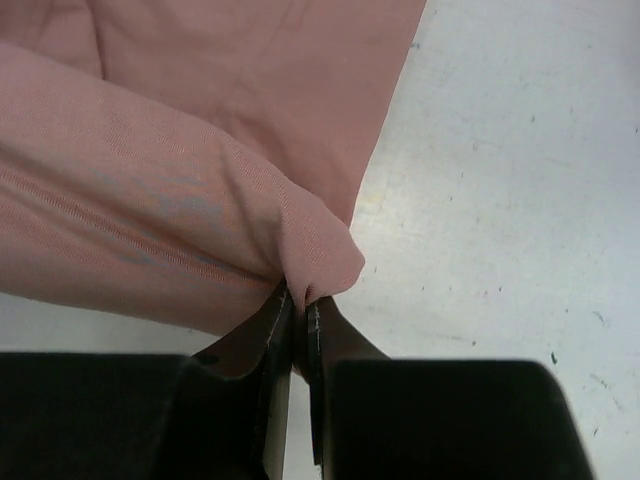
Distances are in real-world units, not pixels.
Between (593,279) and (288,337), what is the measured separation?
0.262m

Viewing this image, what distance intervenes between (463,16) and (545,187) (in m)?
0.129

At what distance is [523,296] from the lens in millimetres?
269

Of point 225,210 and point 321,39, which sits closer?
point 225,210

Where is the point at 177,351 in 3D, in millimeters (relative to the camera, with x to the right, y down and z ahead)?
(-87, 64, 238)

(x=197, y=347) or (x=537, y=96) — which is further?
(x=537, y=96)

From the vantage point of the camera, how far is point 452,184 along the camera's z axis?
0.856 feet

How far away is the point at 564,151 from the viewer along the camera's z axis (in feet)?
0.892

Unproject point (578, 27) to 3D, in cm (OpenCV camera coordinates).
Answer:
(18.1, -15.3, 27.2)

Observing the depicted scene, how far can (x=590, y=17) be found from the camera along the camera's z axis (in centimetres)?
27.3

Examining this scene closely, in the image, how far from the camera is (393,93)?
0.254 metres

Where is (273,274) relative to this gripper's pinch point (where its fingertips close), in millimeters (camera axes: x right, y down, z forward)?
(-12, -5, 4)

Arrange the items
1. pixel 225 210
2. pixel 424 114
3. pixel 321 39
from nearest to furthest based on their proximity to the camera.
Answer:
pixel 225 210, pixel 321 39, pixel 424 114

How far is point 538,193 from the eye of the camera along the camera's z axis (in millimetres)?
270

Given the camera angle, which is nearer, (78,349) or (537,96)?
(78,349)

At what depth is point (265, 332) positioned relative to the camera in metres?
0.094

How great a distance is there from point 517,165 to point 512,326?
0.364ft

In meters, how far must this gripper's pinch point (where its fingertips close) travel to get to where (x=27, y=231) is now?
0.112

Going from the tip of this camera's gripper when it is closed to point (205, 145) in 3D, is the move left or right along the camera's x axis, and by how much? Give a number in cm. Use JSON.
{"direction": "left", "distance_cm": 3.8}

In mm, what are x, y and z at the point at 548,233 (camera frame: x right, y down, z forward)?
(159, -9, 271)

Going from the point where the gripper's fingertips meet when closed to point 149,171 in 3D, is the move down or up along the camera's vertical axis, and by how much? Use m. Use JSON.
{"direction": "up", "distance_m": 0.044}

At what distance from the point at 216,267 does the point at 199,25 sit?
0.147m

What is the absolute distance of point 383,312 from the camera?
25.6cm

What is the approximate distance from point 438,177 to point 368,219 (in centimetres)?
5.6

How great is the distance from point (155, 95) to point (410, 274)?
0.609 feet

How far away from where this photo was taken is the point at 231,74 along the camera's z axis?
0.221 meters

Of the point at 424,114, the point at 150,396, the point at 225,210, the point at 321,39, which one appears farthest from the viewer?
the point at 424,114
